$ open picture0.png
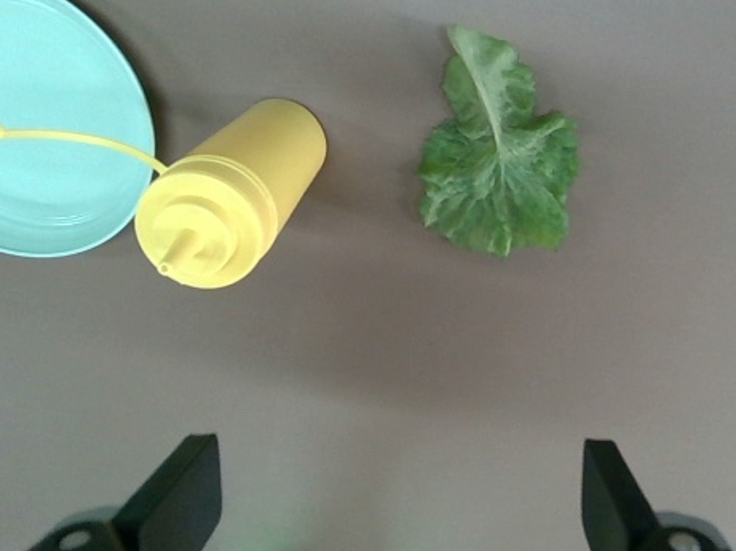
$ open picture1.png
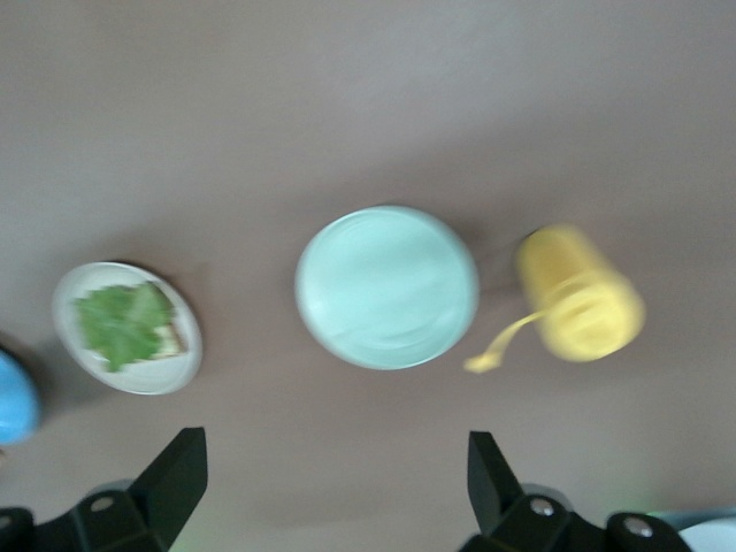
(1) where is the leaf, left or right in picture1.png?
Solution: left
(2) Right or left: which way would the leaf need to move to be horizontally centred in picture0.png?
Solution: left
